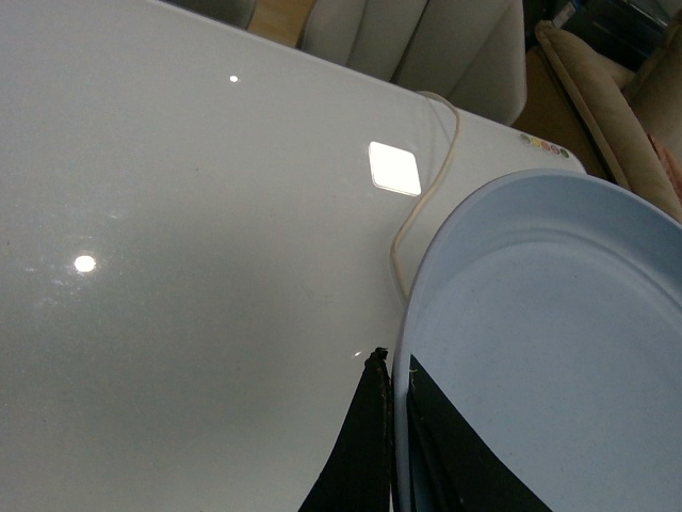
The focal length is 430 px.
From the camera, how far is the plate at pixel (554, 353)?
140mm
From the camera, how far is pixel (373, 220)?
515mm
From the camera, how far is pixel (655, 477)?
131mm
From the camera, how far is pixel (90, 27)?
478mm
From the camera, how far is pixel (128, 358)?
323mm
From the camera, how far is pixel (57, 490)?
269mm
